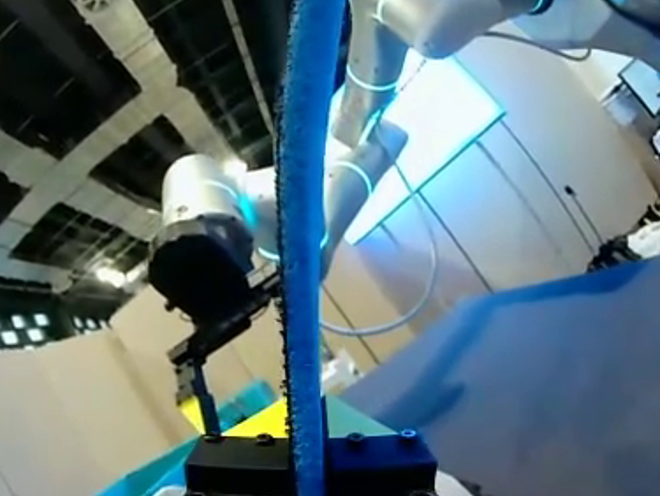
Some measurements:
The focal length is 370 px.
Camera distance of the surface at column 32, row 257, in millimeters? Close to 4932 mm.
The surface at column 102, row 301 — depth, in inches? Estimated at 254.4 in.
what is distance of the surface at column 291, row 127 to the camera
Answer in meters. About 0.056 m.
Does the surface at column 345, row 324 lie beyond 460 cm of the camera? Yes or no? no
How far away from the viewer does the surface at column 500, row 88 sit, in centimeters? The camera is 220.2 cm from the surface at column 500, row 88.
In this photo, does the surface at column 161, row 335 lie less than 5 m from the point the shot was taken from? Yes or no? yes
